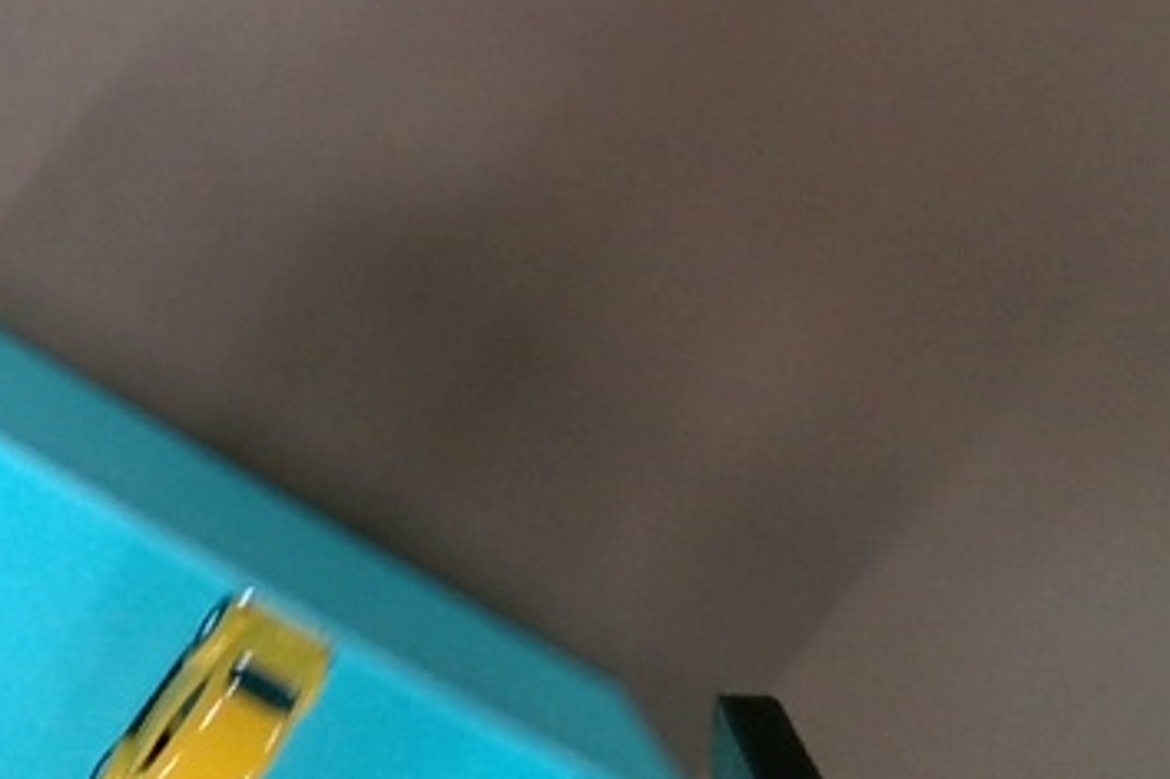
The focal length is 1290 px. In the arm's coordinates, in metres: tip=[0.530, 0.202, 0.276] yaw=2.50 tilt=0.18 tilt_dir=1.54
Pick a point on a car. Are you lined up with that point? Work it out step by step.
Car: at (207, 730)
Going straight down, the gripper lands at: (300, 225)
Offset right in the picture: about -0.038 m
Offset up in the picture: about -0.157 m
Picture right, in the arm's axes = (cos(yaw), sin(yaw)) = (cos(2.50), sin(2.50)) = (-0.801, 0.598)
Picture up, in the arm's axes = (-sin(yaw), cos(yaw)) = (-0.598, -0.801)
Move = offset right * picture right + offset up * picture up = -0.038 * (-0.801, 0.598) + (-0.157) * (-0.598, -0.801) = (0.124, 0.103) m
Target = tip + move = (0.530, 0.202) + (0.124, 0.103) = (0.654, 0.305) m
Distance to move = sqrt(0.124^2 + 0.103^2) = 0.161 m
Lined up (within 0.02 m)? 0.161 >= 0.02, so no
